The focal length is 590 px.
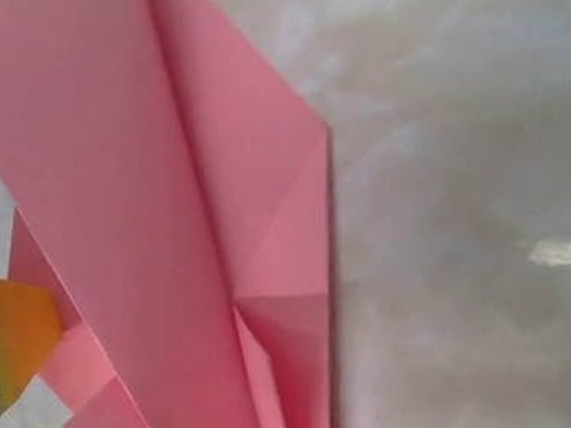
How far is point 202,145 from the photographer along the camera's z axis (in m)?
0.168

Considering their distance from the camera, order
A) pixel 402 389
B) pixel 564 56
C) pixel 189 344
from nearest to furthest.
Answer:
1. pixel 564 56
2. pixel 402 389
3. pixel 189 344

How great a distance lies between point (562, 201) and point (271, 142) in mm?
73

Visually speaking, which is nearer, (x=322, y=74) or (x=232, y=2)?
(x=322, y=74)

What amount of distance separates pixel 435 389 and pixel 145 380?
67 mm

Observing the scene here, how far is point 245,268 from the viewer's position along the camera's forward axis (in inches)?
6.16

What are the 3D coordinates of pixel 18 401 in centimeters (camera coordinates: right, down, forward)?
(-11.8, 8.3, 25.6)

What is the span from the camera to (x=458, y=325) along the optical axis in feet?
0.380

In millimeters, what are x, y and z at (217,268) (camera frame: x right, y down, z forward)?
(-18, 15, 160)

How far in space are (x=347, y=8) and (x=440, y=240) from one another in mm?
57

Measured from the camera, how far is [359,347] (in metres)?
0.132

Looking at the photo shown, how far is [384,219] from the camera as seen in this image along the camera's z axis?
0.128 m

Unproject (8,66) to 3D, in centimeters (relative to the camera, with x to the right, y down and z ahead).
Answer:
(-6.7, -3.5, 14.3)

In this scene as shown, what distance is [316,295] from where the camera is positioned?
0.141 meters

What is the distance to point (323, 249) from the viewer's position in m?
0.139

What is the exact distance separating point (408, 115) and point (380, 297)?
1.55 inches

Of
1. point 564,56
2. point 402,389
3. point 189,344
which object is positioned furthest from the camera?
point 189,344

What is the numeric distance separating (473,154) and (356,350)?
51mm

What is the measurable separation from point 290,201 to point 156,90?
0.172 ft

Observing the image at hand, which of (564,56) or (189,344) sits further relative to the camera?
(189,344)

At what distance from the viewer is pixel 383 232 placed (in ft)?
0.421

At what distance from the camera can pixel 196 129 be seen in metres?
0.170

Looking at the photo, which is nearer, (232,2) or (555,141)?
(555,141)
